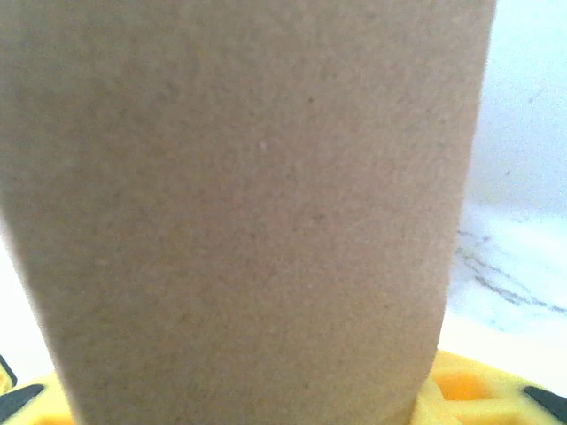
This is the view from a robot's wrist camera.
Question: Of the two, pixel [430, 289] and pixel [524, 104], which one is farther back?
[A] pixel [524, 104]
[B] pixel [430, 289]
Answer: [A]

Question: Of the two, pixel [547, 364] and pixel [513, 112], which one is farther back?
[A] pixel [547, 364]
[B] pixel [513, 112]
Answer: [A]

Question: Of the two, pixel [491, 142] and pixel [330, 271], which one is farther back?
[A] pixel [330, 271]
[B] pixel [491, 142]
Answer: [B]

